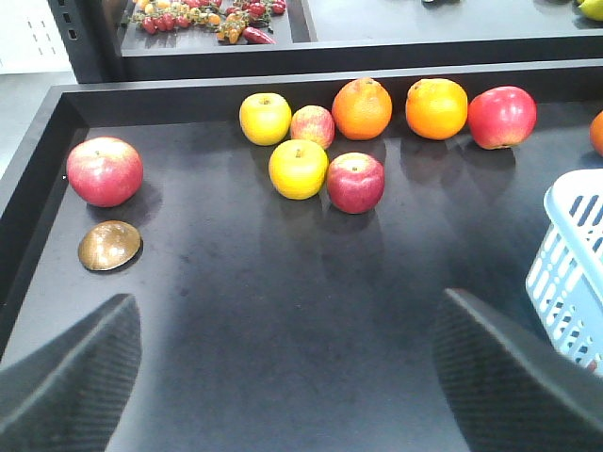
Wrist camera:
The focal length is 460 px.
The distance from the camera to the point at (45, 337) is 498 mm.
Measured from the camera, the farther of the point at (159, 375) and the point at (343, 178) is the point at (343, 178).
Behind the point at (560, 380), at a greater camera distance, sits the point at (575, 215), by 412 mm.
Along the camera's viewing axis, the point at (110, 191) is 594 mm out.
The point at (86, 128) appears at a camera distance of 758 mm.
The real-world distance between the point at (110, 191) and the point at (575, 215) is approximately 533 mm.
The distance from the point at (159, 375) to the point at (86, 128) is 457 mm.
